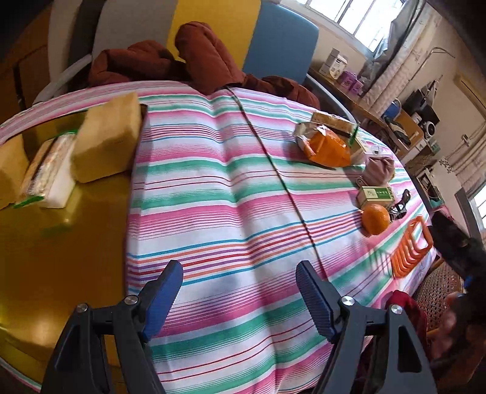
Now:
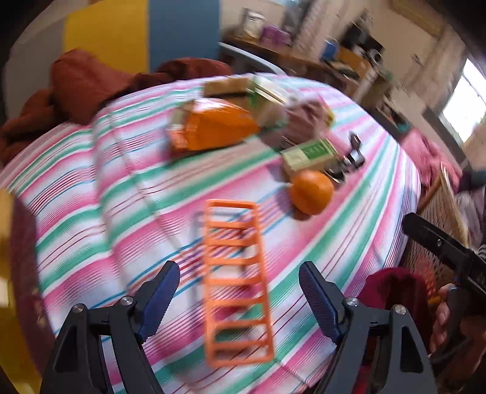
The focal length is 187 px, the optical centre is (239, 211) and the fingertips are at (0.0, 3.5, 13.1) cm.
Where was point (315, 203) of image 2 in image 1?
[379, 225]
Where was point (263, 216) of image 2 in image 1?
[345, 223]
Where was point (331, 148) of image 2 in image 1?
[392, 196]
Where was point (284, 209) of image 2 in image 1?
[356, 224]
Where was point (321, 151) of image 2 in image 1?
[386, 195]
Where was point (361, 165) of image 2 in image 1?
[402, 215]
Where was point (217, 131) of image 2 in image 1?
[329, 154]
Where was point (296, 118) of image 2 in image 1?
[375, 166]
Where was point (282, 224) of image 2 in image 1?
[355, 233]
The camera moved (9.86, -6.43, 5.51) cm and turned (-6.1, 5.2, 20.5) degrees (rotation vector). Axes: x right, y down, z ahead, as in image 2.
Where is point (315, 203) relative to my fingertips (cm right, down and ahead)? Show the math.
Match in image 1: (379, 225)
Lens distortion: too large to triangulate
Depth by eye ~ 18.0 cm
Right of the camera ~ 7.8 cm
Down from the camera ~ -0.8 cm
Offset = (right, down, depth) - fingertips = (7.8, -0.8, 18.0) - (0.0, 3.5, 13.1) = (7.8, -4.3, 4.9) cm
Between the fingers? no
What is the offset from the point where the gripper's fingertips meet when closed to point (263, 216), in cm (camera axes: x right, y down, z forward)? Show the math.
Match in image 1: (345, 223)
Lens distortion: too large to triangulate
Depth by eye ~ 19.3 cm
Right of the camera = (x - centre x) * depth / focal length = (263 - 239) * 19.3 / 187 = 2.5 cm
Down from the camera = (y - centre y) * depth / focal length = (216 - 211) * 19.3 / 187 = 0.5 cm
Offset = (right, down, depth) - fingertips = (2.5, 0.5, 19.3) - (0.0, 3.5, 13.1) = (2.5, -3.0, 6.2) cm
Between the fingers? no
